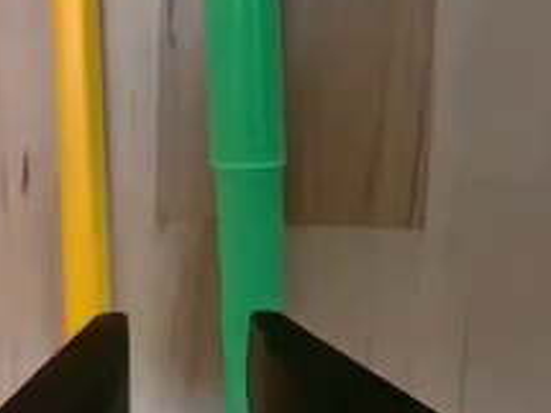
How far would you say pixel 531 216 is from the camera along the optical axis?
14.4cm

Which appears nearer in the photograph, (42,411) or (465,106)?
(42,411)

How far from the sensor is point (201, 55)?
0.454 ft

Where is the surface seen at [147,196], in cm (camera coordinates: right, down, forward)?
(-2.2, -0.2, 14.0)

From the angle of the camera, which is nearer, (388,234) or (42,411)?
(42,411)

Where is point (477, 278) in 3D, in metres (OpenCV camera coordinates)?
(0.032, 0.012, 0.144)

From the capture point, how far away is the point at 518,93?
5.58 inches

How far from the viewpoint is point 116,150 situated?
0.456ft

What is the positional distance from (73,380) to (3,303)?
2.62 inches

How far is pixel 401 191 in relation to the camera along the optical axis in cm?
14.2

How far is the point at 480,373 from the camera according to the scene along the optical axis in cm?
14.6

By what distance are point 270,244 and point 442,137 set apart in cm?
3.3

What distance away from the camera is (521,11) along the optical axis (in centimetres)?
14.1

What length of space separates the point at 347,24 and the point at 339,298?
0.045 m

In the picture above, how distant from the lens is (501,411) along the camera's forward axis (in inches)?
5.76

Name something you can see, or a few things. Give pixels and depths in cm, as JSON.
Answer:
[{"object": "green pen", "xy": [237, 75], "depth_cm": 13.2}]
